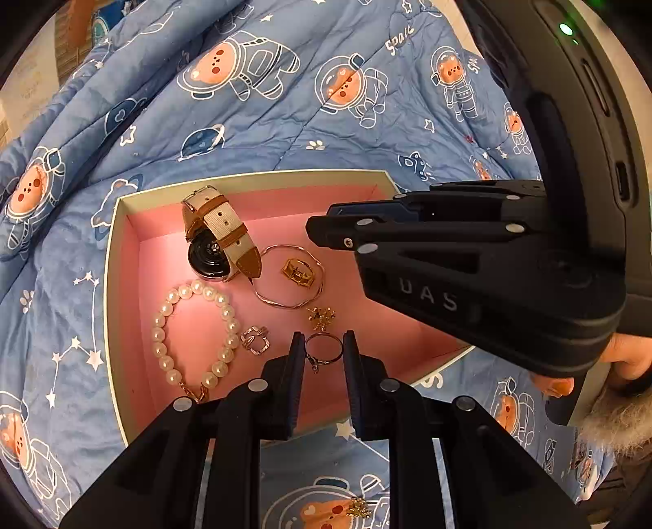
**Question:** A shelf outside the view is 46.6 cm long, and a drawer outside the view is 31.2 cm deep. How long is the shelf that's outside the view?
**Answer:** The shelf is 46.6 cm long.

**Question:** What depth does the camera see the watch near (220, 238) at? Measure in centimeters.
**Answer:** approximately 11.6 cm

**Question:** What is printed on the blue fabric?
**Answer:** It is printed with cartoon bears in space suits, along with stars and planets.

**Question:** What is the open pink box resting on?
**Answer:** The pink box is resting on a blue quilted cover.

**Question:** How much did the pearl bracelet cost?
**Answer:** The photo can't tell me what the bracelet cost.

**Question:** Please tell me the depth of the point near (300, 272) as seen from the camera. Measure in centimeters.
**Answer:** approximately 17.3 cm

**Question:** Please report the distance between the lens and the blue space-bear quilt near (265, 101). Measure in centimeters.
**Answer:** approximately 19.9 cm

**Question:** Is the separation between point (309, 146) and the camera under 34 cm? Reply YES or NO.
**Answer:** YES

